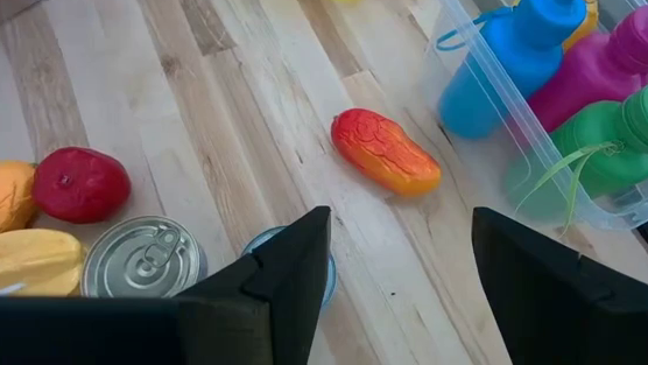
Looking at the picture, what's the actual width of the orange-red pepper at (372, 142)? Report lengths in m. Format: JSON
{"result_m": 0.057}

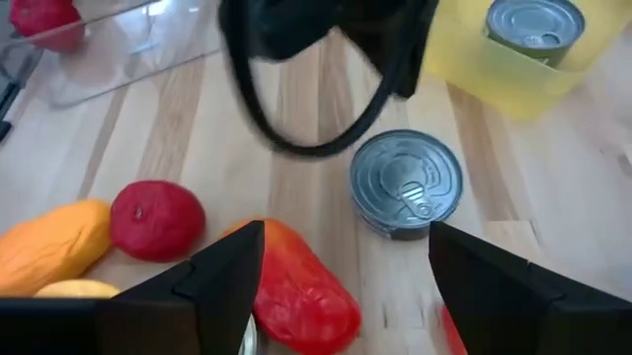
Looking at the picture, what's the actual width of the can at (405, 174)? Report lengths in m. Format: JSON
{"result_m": 0.083}

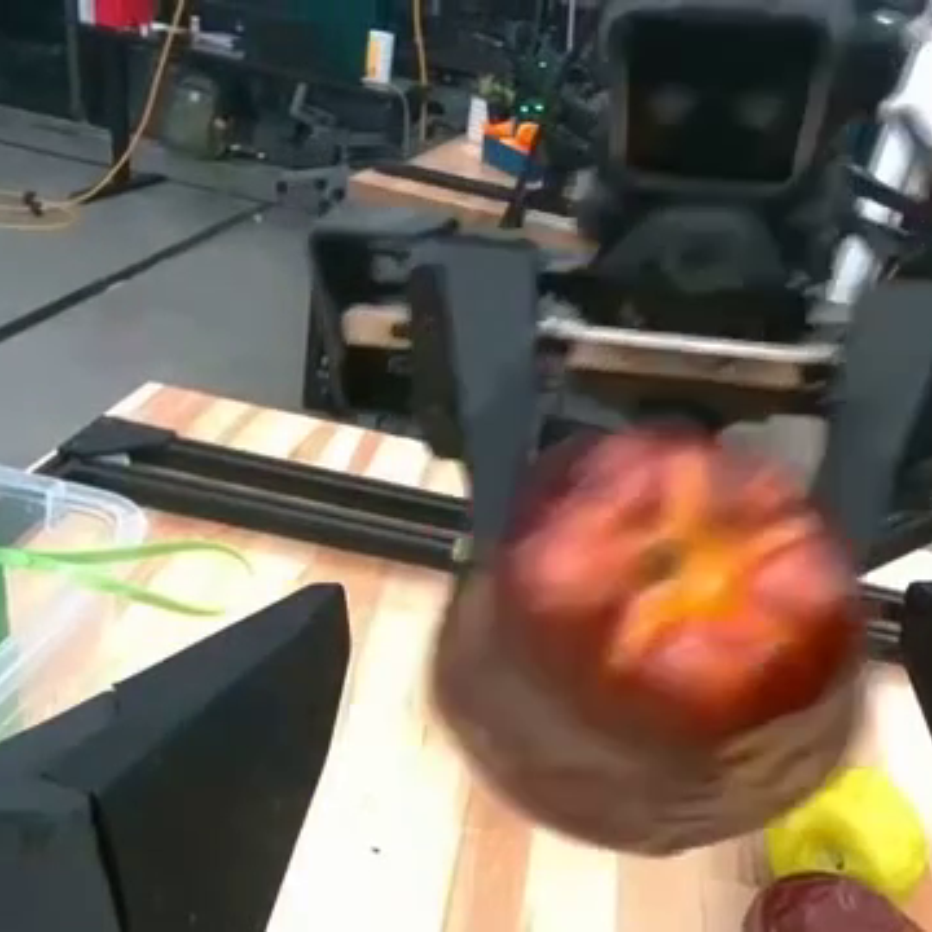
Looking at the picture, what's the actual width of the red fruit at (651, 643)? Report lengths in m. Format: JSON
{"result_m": 0.056}

